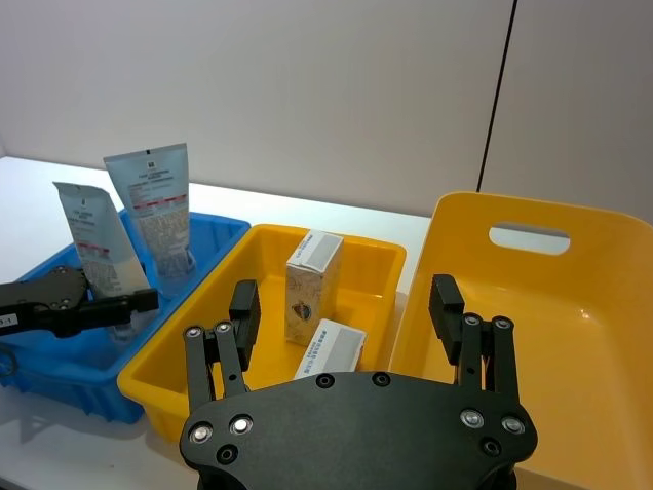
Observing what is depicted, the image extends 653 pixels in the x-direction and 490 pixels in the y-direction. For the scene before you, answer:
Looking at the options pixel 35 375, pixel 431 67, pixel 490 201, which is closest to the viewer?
pixel 35 375

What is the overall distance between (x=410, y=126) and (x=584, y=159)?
211mm

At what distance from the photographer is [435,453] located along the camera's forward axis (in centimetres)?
9.9

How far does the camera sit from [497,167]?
51.3 centimetres

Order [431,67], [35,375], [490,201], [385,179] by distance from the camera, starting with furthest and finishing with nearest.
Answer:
[385,179]
[431,67]
[490,201]
[35,375]

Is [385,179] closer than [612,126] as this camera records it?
No

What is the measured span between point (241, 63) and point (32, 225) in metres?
0.400

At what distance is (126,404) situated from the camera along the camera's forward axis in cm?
31.8

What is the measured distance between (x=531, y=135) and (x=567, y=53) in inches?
3.59

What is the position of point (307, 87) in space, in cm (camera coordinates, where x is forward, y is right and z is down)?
(54.0, -2.5, -21.1)

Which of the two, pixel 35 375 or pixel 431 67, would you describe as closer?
pixel 35 375

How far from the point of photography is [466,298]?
44.8cm

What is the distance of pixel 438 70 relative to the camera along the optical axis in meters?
0.472

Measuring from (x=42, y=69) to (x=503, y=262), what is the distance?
2.569 feet

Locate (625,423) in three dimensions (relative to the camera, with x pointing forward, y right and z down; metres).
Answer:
(0.318, 0.239, 0.143)

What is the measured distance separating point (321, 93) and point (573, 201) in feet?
1.159

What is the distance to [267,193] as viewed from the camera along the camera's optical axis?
26.24 inches

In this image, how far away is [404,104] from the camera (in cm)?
50.9

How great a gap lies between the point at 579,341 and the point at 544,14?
1.098 ft

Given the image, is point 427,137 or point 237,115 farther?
point 237,115

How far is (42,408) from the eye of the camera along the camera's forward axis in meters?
0.350

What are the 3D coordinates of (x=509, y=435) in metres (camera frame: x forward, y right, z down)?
(0.103, 0.047, 0.049)

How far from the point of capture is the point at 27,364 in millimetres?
309
